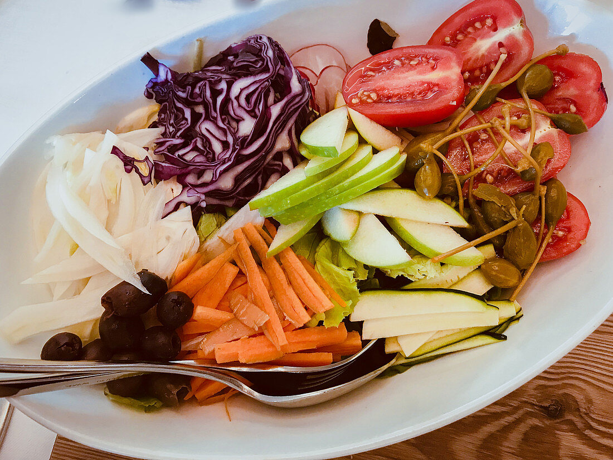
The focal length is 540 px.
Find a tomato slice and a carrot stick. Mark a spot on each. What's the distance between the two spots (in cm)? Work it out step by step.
Tomato slice: pixel (406, 86), depth ~ 27.1 cm
Carrot stick: pixel (259, 291), depth ~ 25.4 cm
Difference across the image ~ 12.3 cm
Depth difference = 27.1 - 25.4 = 1.7 cm
Straight-line distance = sqrt(difference across the image**2 + depth difference**2) = sqrt(12.3**2 + 1.7**2) = 12.4 cm
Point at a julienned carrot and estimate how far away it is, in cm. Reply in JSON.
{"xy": [271, 352], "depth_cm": 24.9}
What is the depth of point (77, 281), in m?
0.265
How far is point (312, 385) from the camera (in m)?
0.253
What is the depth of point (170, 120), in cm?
28.4
